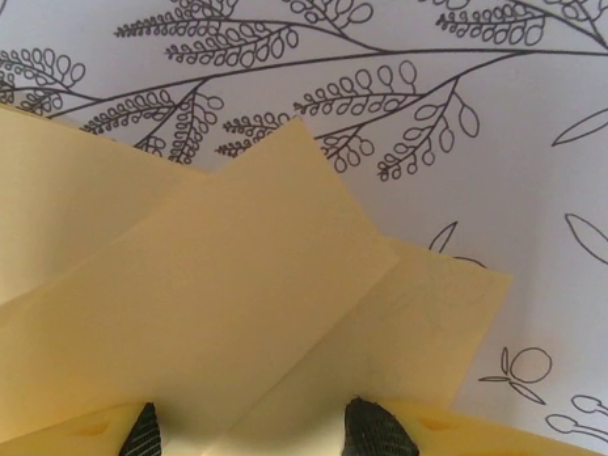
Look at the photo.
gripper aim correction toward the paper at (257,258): left 0.1 inches, up 1.3 inches
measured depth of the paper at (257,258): 3.2 inches
